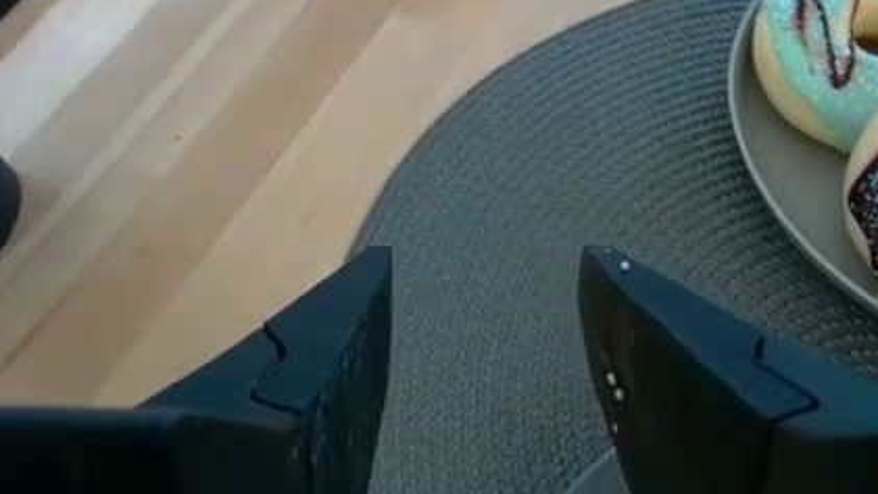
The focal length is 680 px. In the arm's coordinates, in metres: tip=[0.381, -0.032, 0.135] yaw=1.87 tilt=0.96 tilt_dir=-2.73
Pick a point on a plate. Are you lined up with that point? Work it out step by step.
Plate: at (797, 167)
Spot straight below the gripper: (509, 454)
Gap right in the image ≈ 0.111 m
Gap up in the image ≈ 0.088 m
Image right, in the arm's axes = (cos(yaw), sin(yaw)) = (cos(1.87), sin(1.87)) = (-0.295, 0.956)
Image up, in the arm's axes = (-sin(yaw), cos(yaw)) = (-0.956, -0.295)
Move = gap right * image right + gap up * image up = 0.111 * (-0.295, 0.956) + 0.088 * (-0.956, -0.295) = (-0.117, 0.080) m
Goal = tip + move = (0.381, -0.032) + (-0.117, 0.080) = (0.264, 0.048) m
Distance to move = sqrt((-0.117)^2 + 0.080^2) = 0.142 m
Lined up (within 0.02 m)? 0.142 >= 0.02, so no
